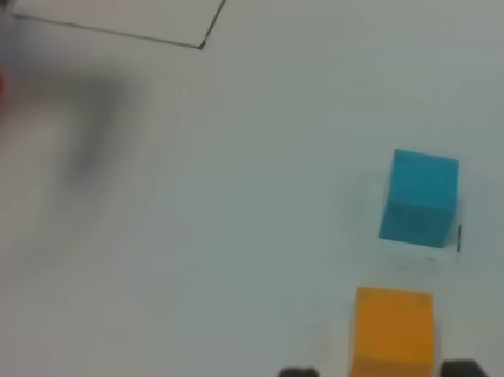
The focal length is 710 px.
1. check: width of the loose light blue cube at 420,198 < 2.4 cm? (Y/N)
N
2. Estimate depth: the loose orange cube at 393,341. Measure in centimeters. No need to be exact.
35
3. What's the distance from my viewpoint to the loose light blue cube at 420,198 (centimeters)? No need to be exact.
41
4. Any idea how far the loose light blue cube at 420,198 is from the loose orange cube at 393,341 (centimeters)? No need to be exact.
10
